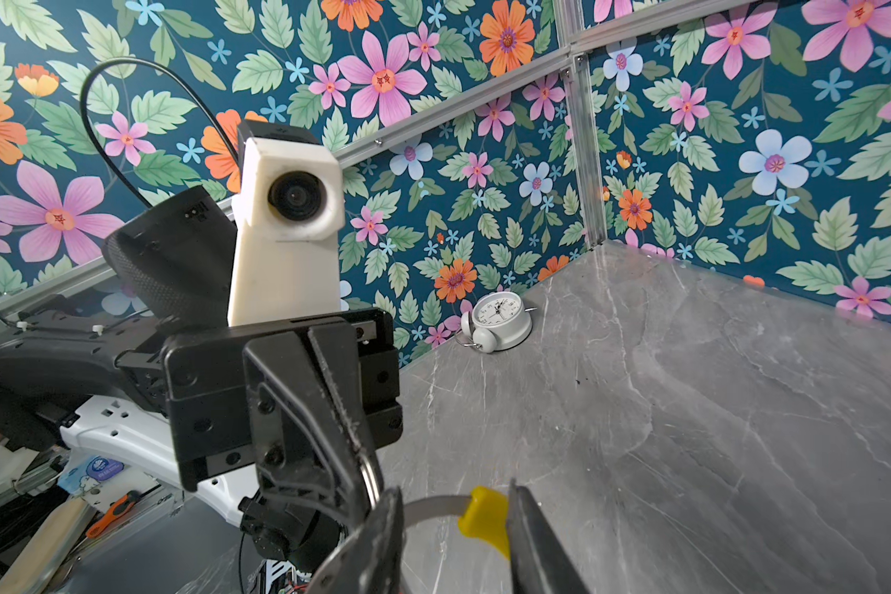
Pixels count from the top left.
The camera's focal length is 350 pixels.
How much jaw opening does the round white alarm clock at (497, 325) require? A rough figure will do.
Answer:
12 centimetres
